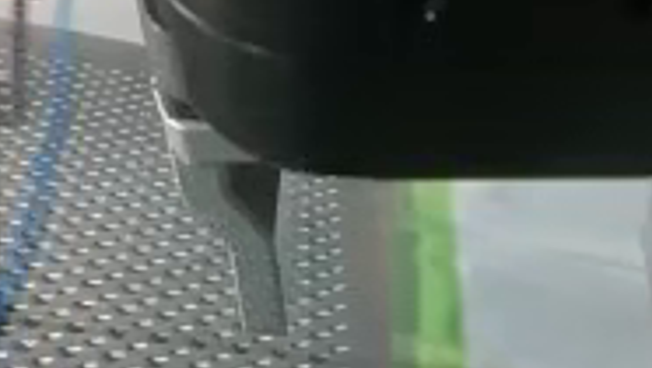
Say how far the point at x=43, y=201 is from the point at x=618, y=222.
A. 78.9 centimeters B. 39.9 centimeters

B

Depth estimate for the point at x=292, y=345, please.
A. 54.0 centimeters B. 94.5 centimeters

A

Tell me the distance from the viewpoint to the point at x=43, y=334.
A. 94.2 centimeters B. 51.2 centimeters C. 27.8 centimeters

B

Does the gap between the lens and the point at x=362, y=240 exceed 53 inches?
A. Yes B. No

B

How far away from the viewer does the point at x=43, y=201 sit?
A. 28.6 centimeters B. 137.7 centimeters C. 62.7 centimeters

C

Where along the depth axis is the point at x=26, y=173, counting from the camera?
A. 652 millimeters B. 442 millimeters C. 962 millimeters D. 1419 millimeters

A

